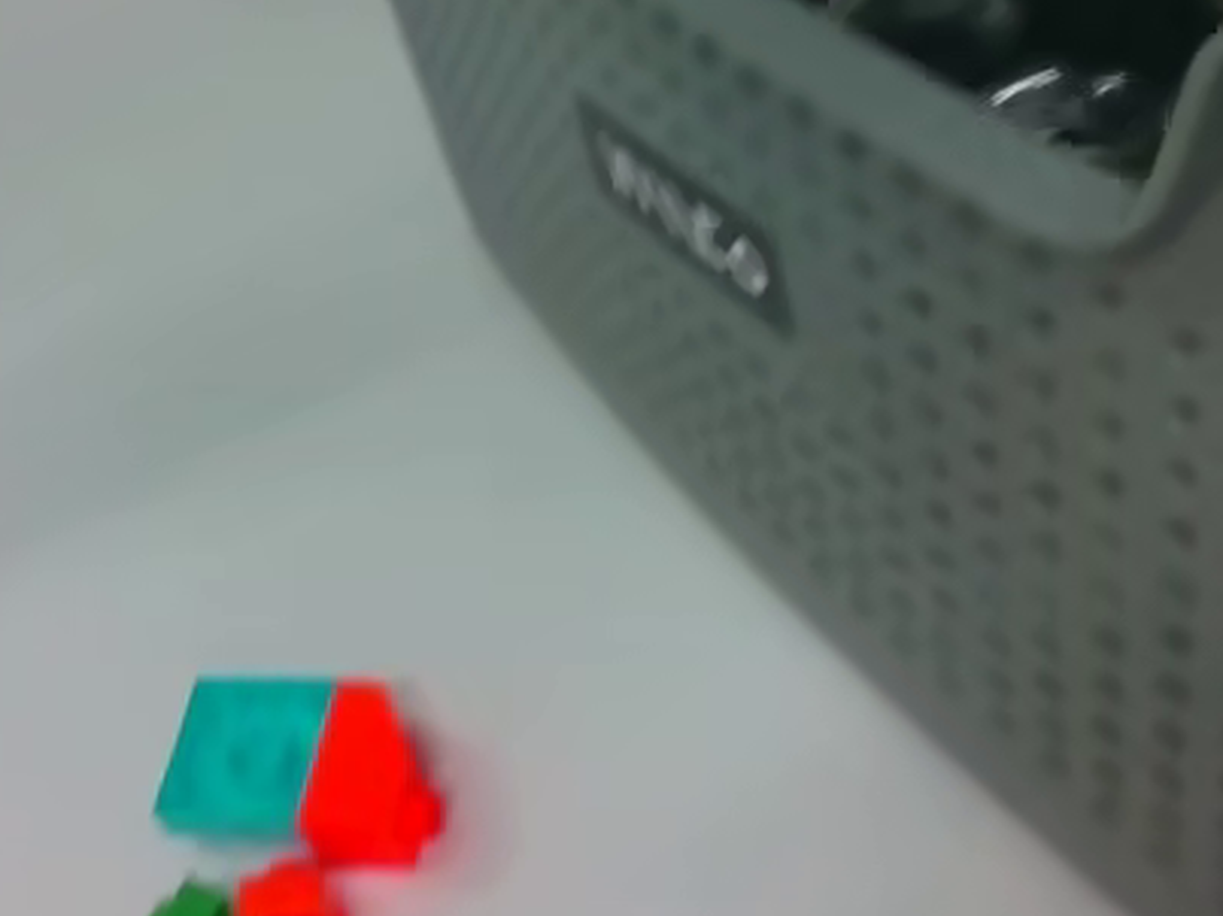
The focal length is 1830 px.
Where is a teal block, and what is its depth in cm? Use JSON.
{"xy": [253, 729], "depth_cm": 34.8}
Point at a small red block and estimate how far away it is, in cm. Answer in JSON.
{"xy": [286, 911], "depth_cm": 31.5}
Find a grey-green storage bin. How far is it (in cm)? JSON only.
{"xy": [1021, 410], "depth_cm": 22.2}
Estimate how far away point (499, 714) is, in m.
0.347
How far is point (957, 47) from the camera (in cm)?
34.0
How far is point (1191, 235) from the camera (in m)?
0.174
